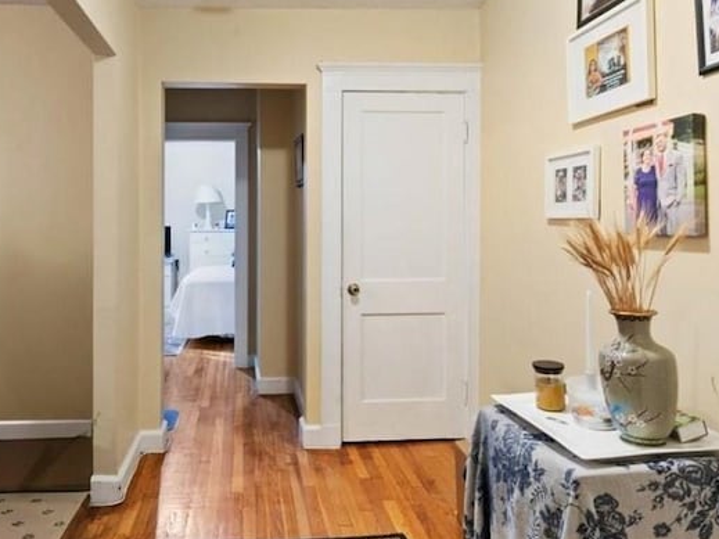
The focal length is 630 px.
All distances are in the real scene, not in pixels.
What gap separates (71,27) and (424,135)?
189 centimetres

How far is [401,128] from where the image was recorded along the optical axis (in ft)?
11.6

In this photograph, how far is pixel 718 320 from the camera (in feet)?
5.78

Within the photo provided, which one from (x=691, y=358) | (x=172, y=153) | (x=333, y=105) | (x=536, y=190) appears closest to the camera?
(x=691, y=358)

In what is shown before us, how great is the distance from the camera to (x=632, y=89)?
2079 mm

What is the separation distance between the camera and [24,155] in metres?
3.49

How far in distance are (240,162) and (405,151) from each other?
213cm

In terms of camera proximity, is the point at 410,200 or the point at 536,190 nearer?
the point at 536,190

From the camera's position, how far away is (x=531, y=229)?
2921 millimetres

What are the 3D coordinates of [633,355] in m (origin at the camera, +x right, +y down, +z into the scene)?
(0.64, 0.20, 1.52)

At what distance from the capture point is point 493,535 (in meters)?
1.80

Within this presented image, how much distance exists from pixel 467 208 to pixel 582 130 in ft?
3.85

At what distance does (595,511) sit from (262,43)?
2.88m

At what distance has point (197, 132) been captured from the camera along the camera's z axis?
531 cm

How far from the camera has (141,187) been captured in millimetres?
3375

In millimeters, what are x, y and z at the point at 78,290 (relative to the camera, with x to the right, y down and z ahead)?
(-1611, 119, 3578)

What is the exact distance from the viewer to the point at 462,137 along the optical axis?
356cm

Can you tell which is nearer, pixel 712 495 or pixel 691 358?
pixel 712 495

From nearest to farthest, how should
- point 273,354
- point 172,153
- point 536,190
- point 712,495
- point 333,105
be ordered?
1. point 712,495
2. point 536,190
3. point 333,105
4. point 273,354
5. point 172,153

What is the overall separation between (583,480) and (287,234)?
141 inches

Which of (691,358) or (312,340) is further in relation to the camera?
(312,340)

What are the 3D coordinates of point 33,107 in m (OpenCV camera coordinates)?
(-1.83, -0.91, 3.49)

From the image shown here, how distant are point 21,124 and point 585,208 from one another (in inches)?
118
